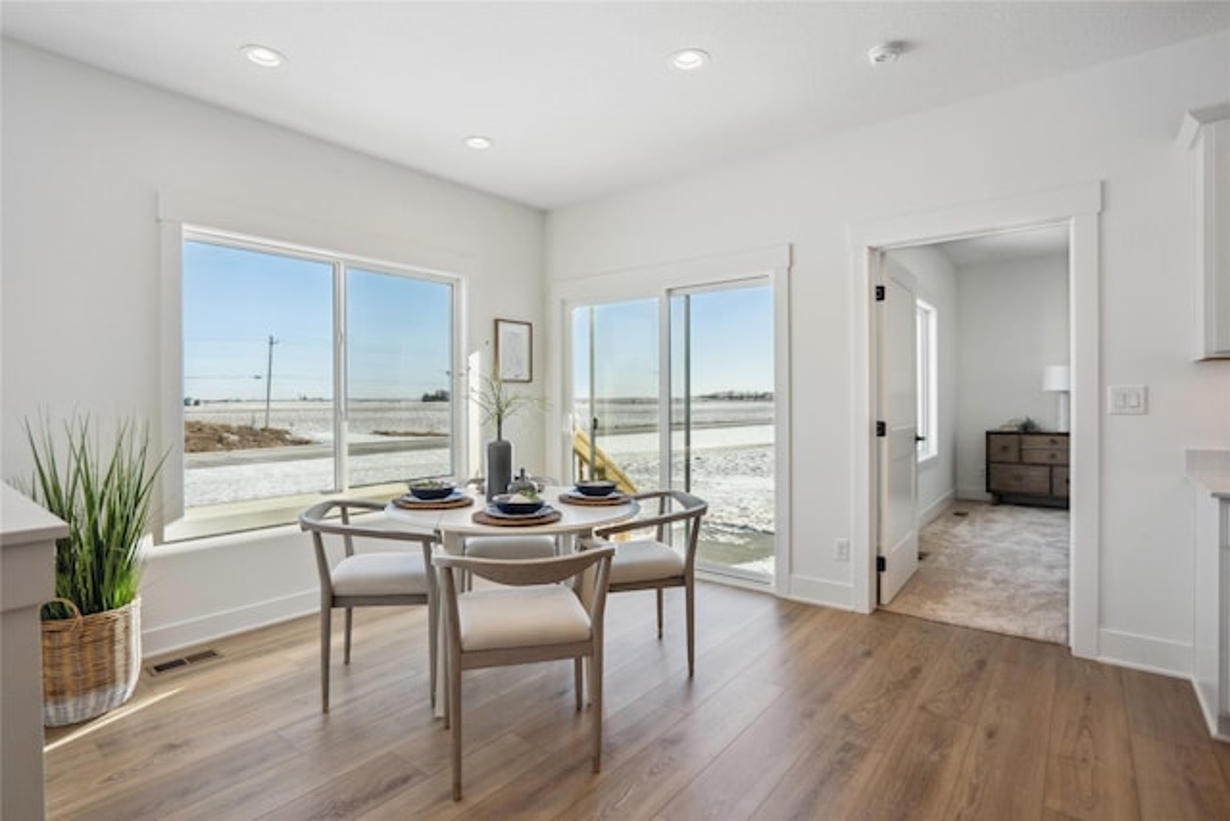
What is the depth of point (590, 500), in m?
2.643
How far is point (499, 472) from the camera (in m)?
2.650
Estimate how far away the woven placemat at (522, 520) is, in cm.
218.8
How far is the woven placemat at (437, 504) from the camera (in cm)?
250.8
